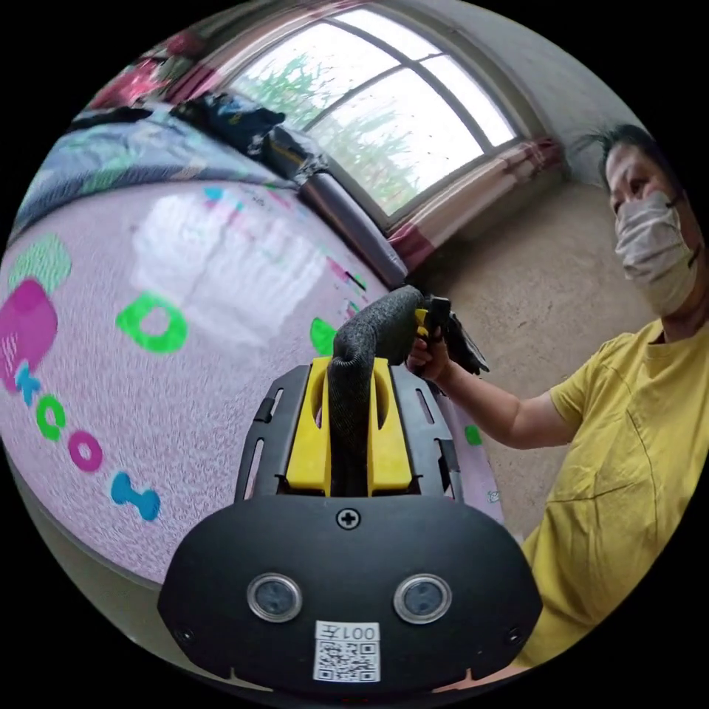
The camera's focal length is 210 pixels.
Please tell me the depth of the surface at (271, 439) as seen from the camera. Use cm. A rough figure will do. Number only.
7
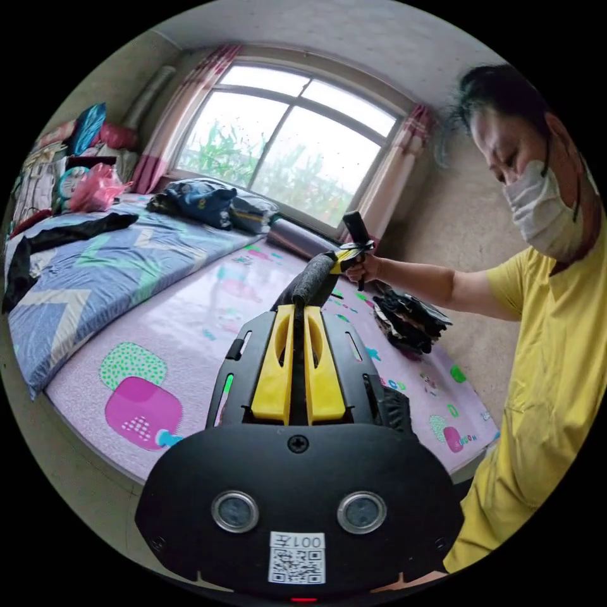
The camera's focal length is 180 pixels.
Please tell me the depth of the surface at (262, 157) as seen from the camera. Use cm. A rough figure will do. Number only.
171
